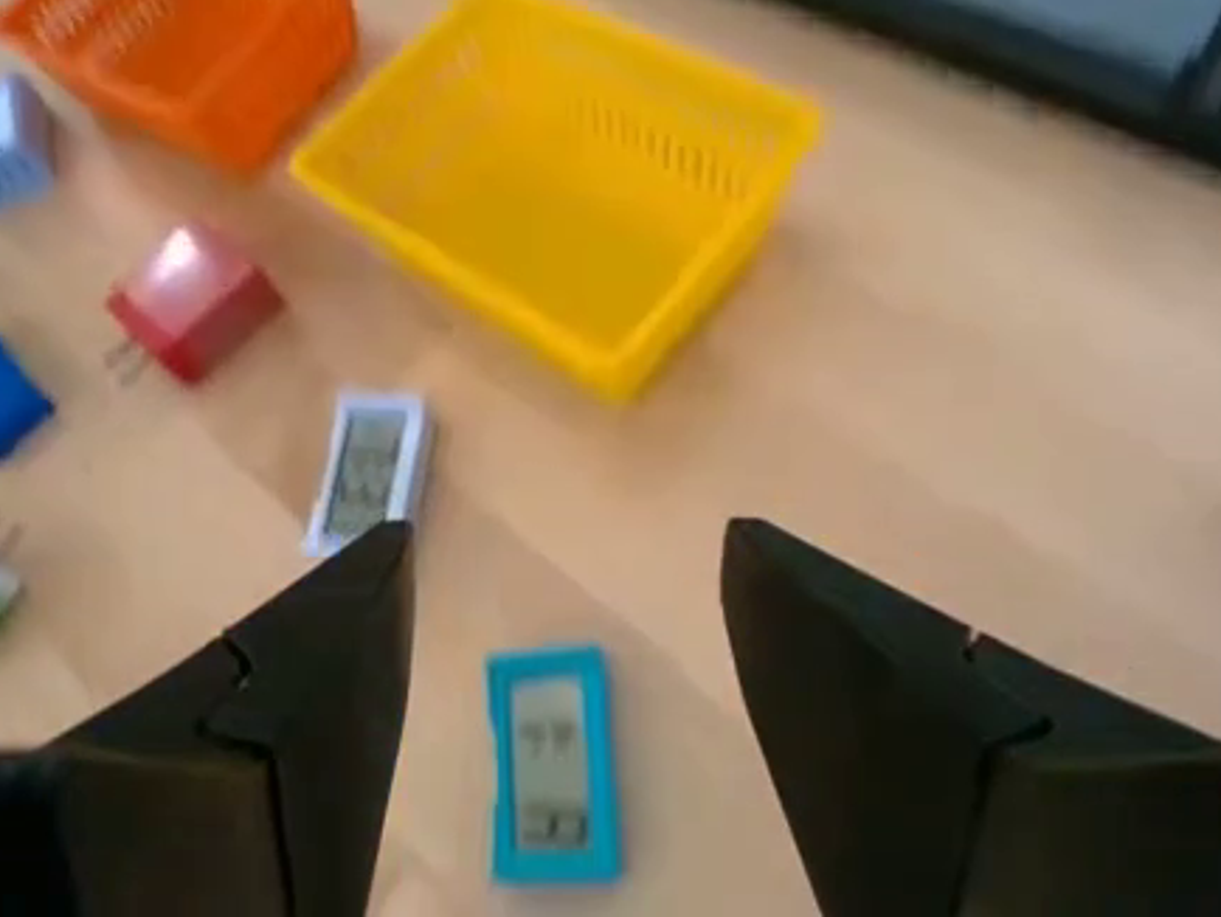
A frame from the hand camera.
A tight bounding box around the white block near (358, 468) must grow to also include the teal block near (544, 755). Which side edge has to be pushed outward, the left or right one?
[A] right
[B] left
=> A
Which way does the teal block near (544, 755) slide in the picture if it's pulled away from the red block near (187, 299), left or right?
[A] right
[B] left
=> A
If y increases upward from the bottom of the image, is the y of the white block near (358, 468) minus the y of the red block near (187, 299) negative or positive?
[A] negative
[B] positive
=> A
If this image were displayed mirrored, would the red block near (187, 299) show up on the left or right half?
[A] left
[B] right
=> B
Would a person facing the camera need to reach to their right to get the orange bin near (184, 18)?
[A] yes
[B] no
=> A
